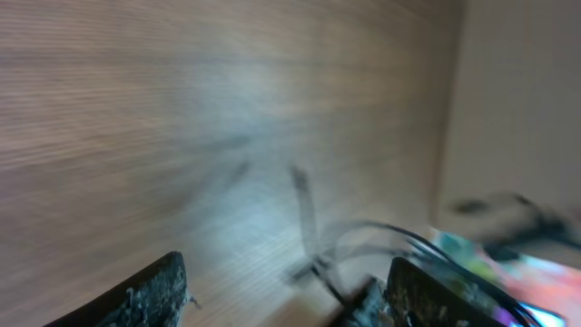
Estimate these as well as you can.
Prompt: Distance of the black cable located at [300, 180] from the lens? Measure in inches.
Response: 13

